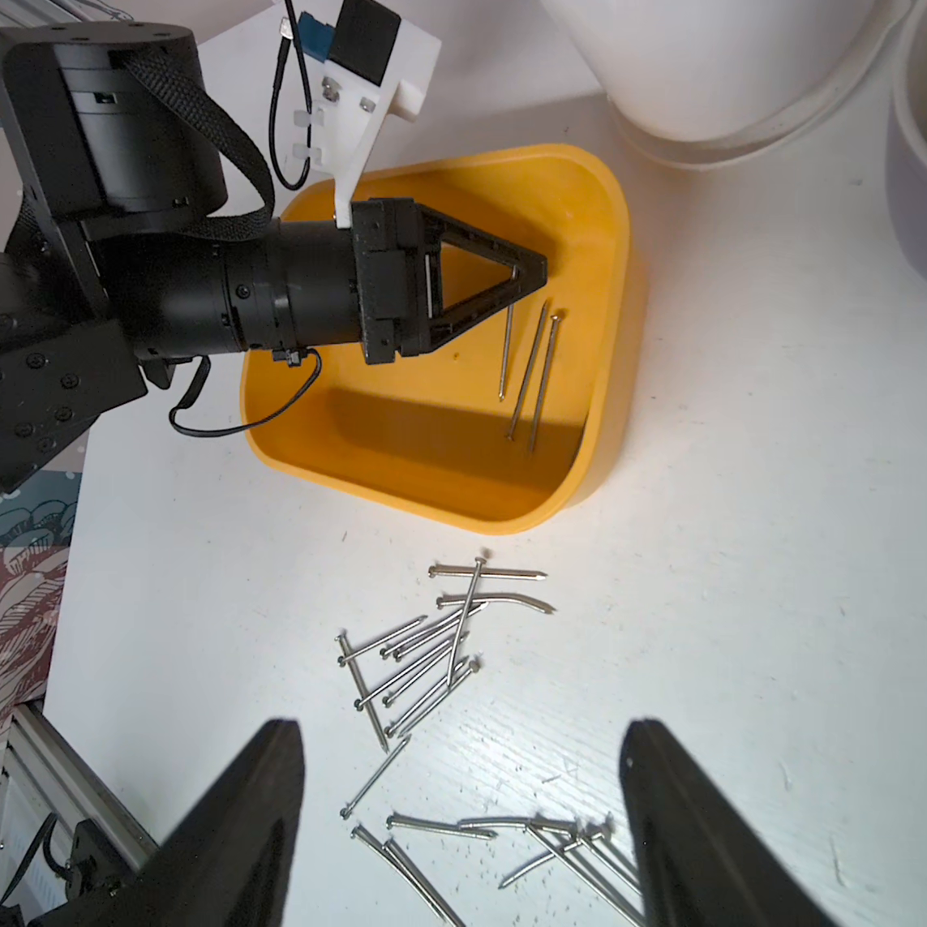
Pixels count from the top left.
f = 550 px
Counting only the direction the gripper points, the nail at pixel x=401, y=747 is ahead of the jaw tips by 155 mm.
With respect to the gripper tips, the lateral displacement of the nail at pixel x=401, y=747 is 37 mm to the left.
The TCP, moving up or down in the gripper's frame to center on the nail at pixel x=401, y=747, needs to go 217 mm down.
